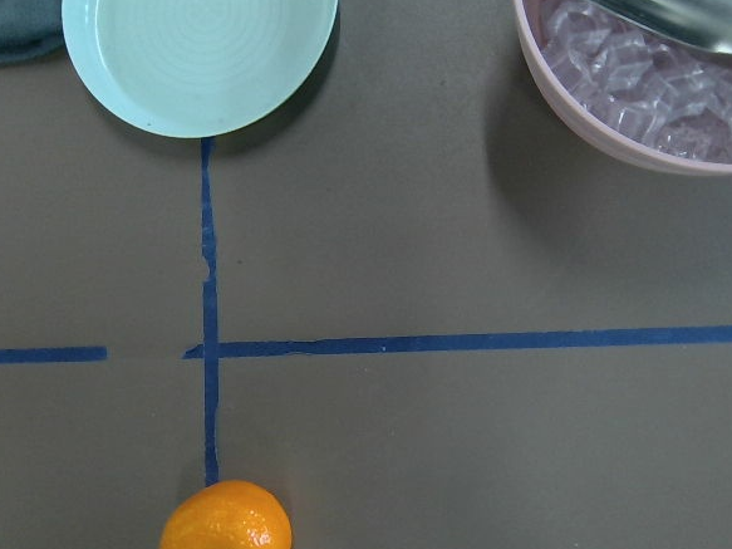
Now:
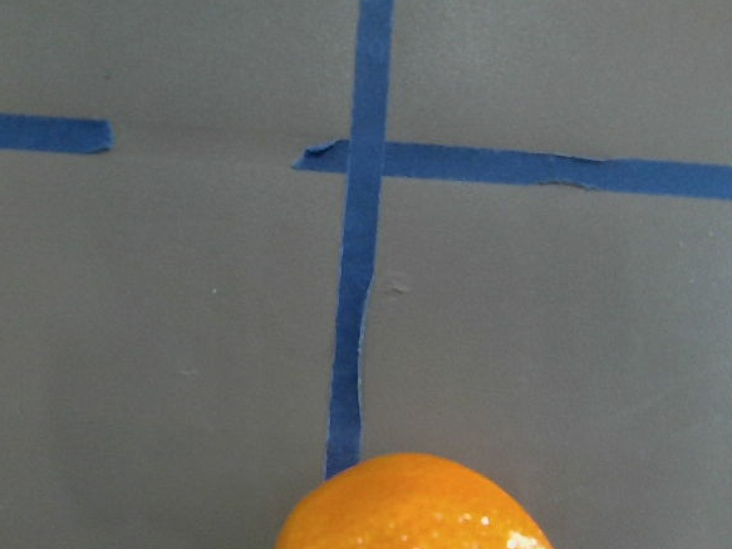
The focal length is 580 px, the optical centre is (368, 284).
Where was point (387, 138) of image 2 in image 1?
[219, 341]
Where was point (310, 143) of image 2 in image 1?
[187, 347]
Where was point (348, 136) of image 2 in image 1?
[202, 342]
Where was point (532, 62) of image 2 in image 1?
[278, 300]
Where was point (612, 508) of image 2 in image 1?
[333, 500]
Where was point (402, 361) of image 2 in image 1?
[234, 439]
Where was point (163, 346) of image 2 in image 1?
[134, 440]
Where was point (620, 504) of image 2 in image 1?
[337, 498]
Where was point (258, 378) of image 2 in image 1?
[173, 452]
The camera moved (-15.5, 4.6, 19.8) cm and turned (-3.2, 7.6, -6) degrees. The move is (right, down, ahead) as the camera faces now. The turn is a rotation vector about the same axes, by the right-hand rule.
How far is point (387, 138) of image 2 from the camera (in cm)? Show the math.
Match in image 1: (219, 341)
Lens distortion: small
With the camera's turn undone = (219, 341) rotated by (3.2, -7.6, 6) degrees = (131, 290)
Parallax in x = 131 - 387 = -256 px
Pixels from centre = 131 - 368 = -237 px
Depth = (focal length * move right - pixels from centre * move ahead) / parallax = (580 * (-15.5) - (-237) * 19.8) / (-256) = (-8990 - (-4692.6)) / (-256) = -4297.4 / (-256) = 16.8 cm
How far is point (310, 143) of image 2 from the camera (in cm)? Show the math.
Match in image 1: (187, 347)
Lens distortion: small
With the camera's turn undone = (187, 347) rotated by (3.2, -7.6, 6) degrees = (95, 293)
Parallax in x = 95 - 310 = -215 px
Pixels from centre = 95 - 368 = -273 px
Depth = (focal length * move right - pixels from centre * move ahead) / parallax = (580 * (-15.5) - (-273) * 19.8) / (-215) = (-8990 - (-5405.4)) / (-215) = -3584.6 / (-215) = 16.7 cm
